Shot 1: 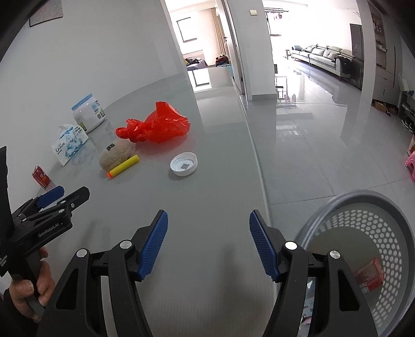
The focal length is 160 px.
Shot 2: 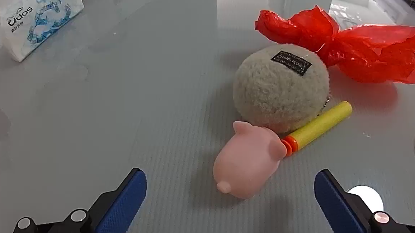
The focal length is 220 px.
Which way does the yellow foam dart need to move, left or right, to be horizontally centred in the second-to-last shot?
right
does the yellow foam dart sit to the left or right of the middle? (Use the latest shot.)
right
